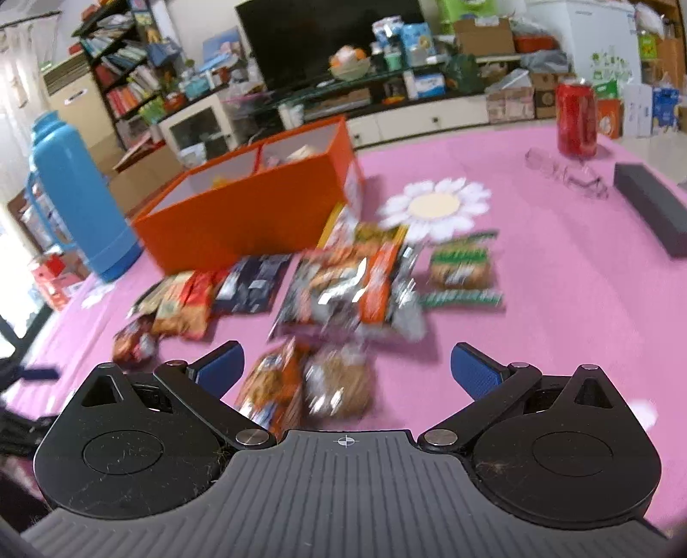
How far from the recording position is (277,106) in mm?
1507

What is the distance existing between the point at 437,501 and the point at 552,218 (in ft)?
1.024

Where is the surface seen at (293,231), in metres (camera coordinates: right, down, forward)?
(-0.061, -0.042, 0.333)

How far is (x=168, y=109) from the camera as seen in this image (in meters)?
1.559

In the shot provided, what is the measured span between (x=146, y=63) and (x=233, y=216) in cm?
222.8

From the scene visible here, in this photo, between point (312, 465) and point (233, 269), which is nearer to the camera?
point (312, 465)

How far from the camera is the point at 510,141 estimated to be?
0.441 metres

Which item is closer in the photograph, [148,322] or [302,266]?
[302,266]

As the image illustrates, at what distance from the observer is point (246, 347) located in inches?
10.26

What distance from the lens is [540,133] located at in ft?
1.447

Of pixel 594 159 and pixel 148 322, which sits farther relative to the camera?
pixel 594 159

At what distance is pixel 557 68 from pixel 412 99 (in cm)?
78.5

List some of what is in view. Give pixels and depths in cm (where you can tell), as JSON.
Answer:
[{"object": "red can", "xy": [576, 120], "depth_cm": 31.5}, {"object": "orange box", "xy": [253, 214], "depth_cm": 32.1}, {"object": "blue thermos", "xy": [72, 193]}, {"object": "dark long case", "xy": [652, 210]}, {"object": "orange snack packet", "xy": [270, 386], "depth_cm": 17.7}, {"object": "silver-orange packet", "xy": [352, 287], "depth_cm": 21.1}]

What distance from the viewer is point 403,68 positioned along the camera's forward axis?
1319mm

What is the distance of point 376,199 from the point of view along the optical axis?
0.397m

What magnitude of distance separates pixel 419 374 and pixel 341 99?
159.9cm

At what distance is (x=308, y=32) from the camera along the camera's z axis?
4.592 ft

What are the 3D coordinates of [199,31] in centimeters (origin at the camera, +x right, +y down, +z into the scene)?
(-108.6, -171.6, 162.0)
